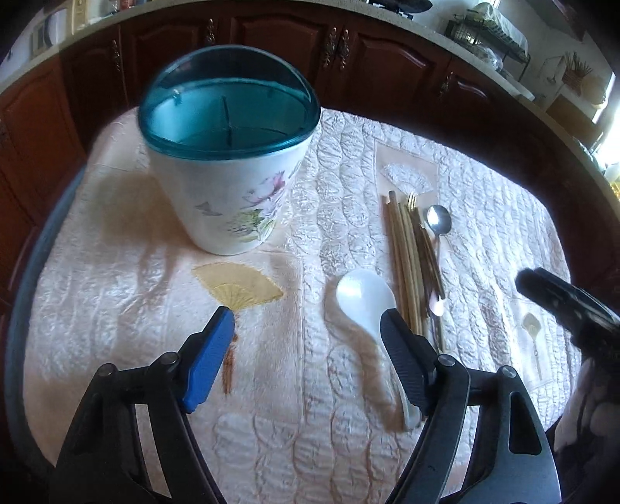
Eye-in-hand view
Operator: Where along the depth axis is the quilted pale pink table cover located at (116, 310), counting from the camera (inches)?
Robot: 5.6 inches
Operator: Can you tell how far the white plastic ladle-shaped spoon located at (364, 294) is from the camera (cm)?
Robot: 19.8 centimeters
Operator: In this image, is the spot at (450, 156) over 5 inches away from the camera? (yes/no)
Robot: Yes
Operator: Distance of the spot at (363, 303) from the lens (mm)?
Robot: 193 millimeters
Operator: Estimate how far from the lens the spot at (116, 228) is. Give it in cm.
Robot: 17.7 centimeters
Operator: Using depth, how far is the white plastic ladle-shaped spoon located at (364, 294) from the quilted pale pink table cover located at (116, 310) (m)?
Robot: 0.208 meters
